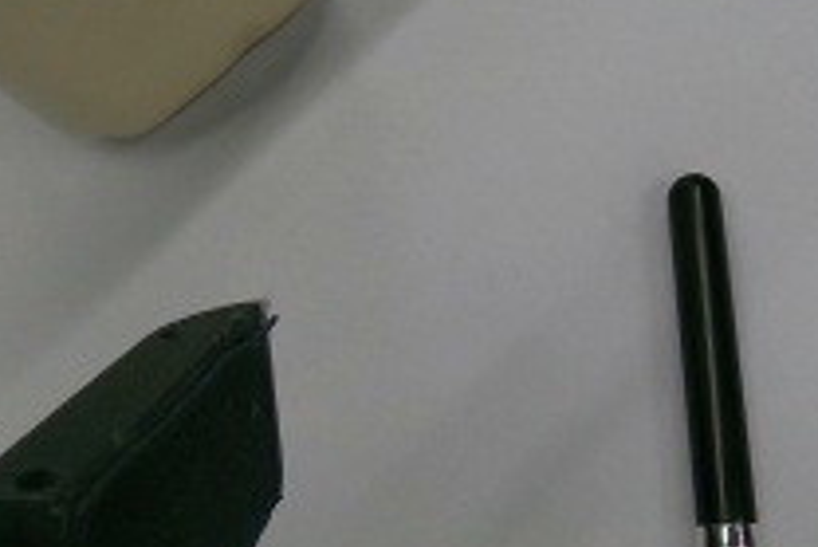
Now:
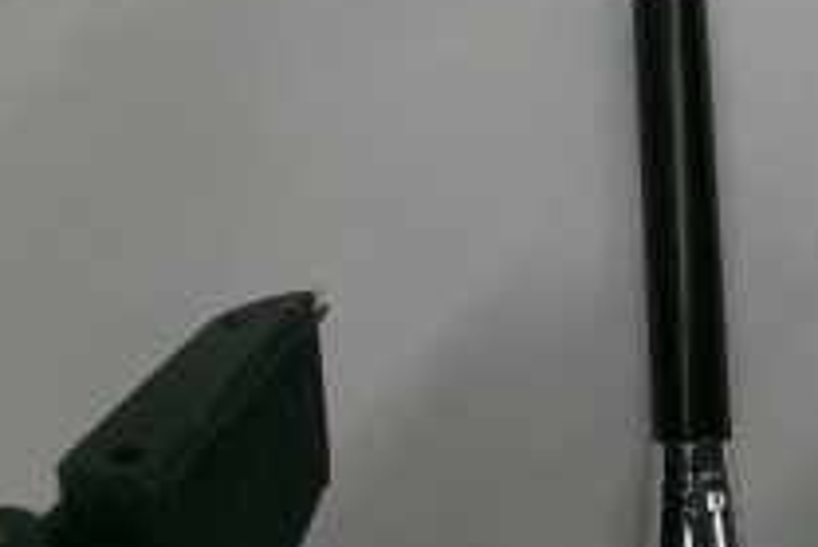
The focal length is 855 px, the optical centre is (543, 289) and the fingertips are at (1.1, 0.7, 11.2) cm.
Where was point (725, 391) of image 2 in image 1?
[751, 483]
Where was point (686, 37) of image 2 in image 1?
[707, 218]
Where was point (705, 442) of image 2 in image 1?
[737, 524]
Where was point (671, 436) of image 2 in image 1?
[710, 519]
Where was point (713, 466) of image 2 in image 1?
[744, 542]
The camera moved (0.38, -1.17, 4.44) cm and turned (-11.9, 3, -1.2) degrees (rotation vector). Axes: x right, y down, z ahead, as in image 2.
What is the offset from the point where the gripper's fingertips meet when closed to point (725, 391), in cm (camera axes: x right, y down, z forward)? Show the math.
Same point in image 1: (751, 483)
Lens distortion: small
With the camera's turn undone = (751, 483) rotated by (11.9, -3, 1.2) degrees = (697, 305)
Parallax in y = 305 - 391 = -86 px
Pixels from centre = 305 - 289 = 16 px
Depth = (focal length * move down - pixels from centre * move ahead) / parallax = (855 * (-1.17) - 16 * 4.44) / (-86) = (-1000.35 - 71.04) / (-86) = -1071.39 / (-86) = 12.5 cm
Right of the camera = (x - centre x) * depth / focal length = (725 - 543) * 12.5 / 855 = 2.7 cm
Down from the camera = (y - centre y) * depth / focal length = (391 - 289) * 12.5 / 855 = 1.5 cm
From the fingertips = (right, down, depth) - fingertips = (2.7, 1.5, 12.5) - (1.1, 0.7, 11.2) = (1.6, 0.8, 1.3) cm
Between the fingers? maybe
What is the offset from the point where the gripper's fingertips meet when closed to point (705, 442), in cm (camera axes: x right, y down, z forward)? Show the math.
Same point in image 1: (737, 524)
Lens distortion: small
With the camera's turn undone = (737, 524) rotated by (11.9, -3, 1.2) degrees = (682, 343)
Parallax in y = 343 - 442 = -99 px
Pixels from centre = 343 - 289 = 54 px
Depth = (focal length * move down - pixels from centre * move ahead) / parallax = (855 * (-1.17) - 54 * 4.44) / (-99) = (-1000.35 - 239.76) / (-99) = -1240.11 / (-99) = 12.5 cm
Right of the camera = (x - centre x) * depth / focal length = (705 - 543) * 12.5 / 855 = 2.4 cm
Down from the camera = (y - centre y) * depth / focal length = (442 - 289) * 12.5 / 855 = 2.2 cm
From the fingertips = (right, down, depth) - fingertips = (2.4, 2.2, 12.5) - (1.1, 0.7, 11.2) = (1.3, 1.5, 1.3) cm
Between the fingers? no
